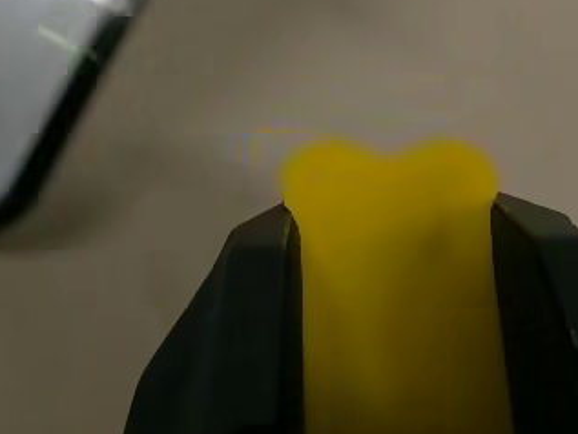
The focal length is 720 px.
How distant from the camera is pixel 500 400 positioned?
84mm

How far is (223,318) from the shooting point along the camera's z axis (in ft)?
0.24

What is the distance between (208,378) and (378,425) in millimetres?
26

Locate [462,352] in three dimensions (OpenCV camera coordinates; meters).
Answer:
(0.021, 0.016, 0.087)

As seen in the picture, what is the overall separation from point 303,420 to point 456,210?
3.4cm

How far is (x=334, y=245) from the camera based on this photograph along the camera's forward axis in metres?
0.09

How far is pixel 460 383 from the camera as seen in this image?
0.09 metres

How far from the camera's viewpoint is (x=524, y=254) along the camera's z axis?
80 millimetres

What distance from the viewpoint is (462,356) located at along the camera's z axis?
8.7cm

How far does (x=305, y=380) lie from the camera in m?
0.09

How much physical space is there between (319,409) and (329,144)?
1.44 inches

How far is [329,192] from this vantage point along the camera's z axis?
0.10 meters

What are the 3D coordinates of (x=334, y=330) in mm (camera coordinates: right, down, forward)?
(6, 14, 88)

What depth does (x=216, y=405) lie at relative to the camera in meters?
0.06

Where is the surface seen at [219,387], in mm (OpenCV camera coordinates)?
(-6, 15, 65)
